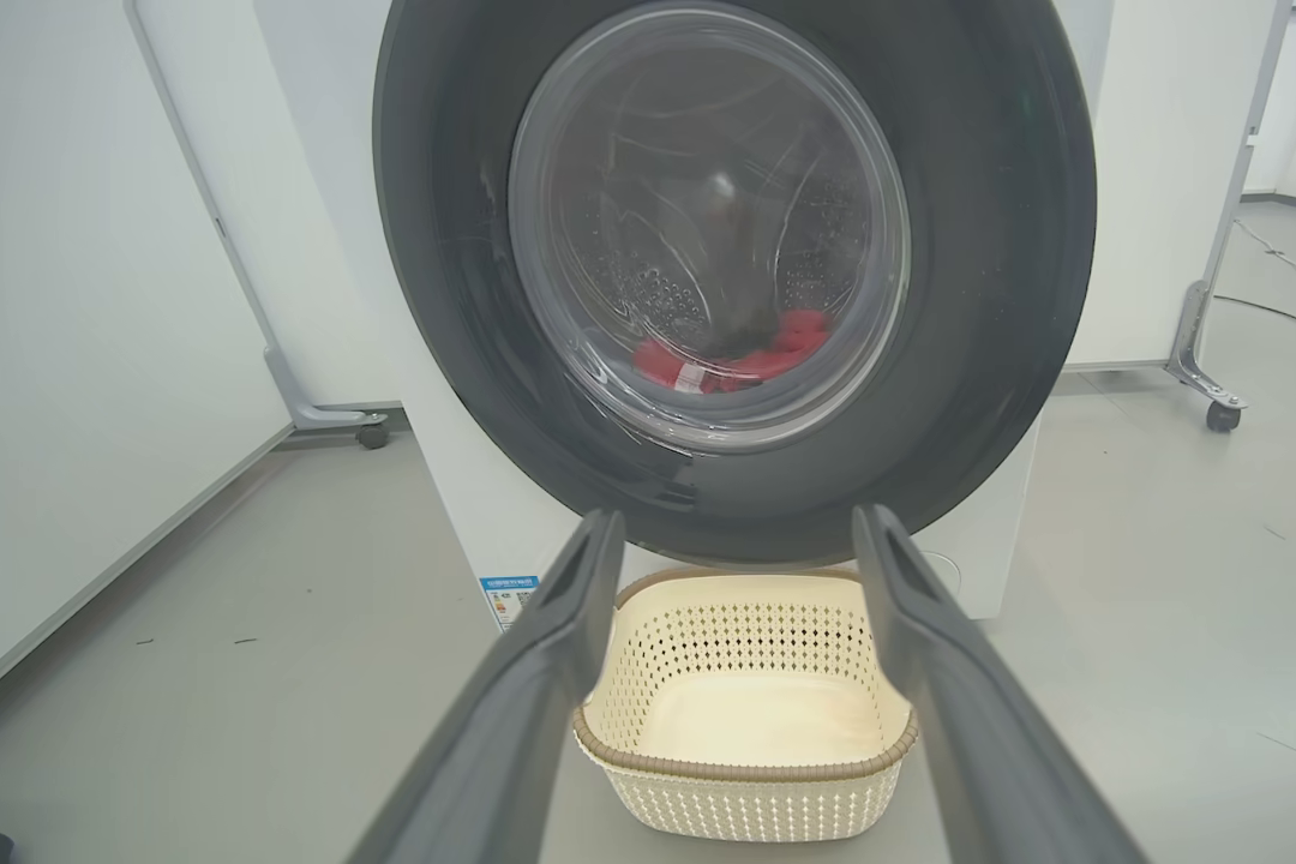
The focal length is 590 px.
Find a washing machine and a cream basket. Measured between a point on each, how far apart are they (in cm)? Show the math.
Washing machine: at (713, 217), depth ≈ 50.0 cm
Cream basket: at (745, 727), depth ≈ 59.4 cm
Offset in the image plane ≈ 47.9 cm
Depth offset = 59.4 - 50.0 = 9.4 cm
Total distance = √(offset in the image plane² + depth offset²) = √(47.9² + 9.4²) = 48.8 cm
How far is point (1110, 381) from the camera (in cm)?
122.6
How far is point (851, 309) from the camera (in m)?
0.499
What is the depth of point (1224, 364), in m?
1.263
